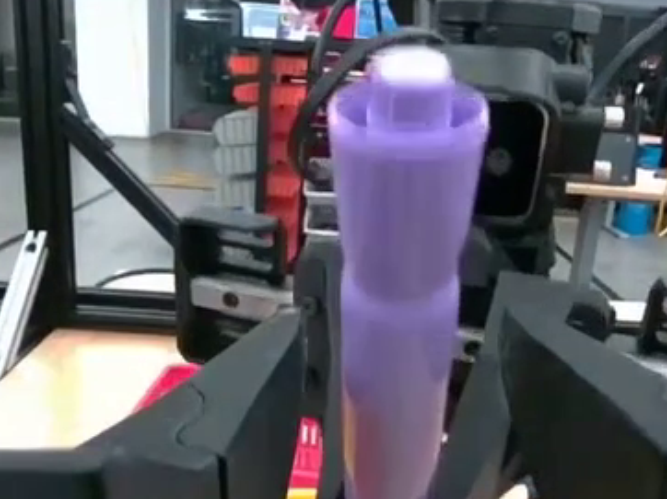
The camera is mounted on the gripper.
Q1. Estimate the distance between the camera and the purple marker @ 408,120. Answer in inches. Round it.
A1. 3 inches

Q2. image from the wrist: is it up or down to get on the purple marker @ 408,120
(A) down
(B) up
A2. B

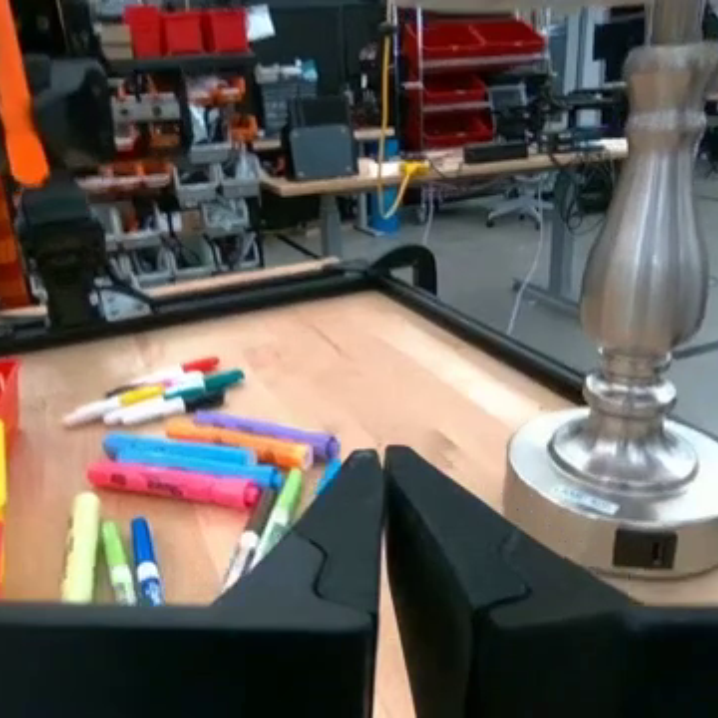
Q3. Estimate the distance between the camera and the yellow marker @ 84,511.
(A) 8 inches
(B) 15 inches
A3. B

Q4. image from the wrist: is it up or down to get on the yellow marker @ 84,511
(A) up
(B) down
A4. B

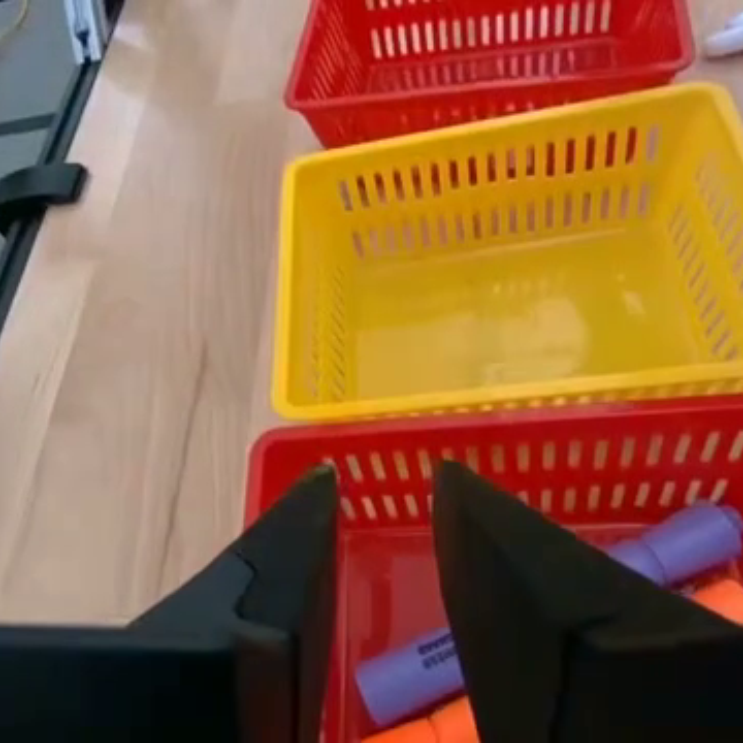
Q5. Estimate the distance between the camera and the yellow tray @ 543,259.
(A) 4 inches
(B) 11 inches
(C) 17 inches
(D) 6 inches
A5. B

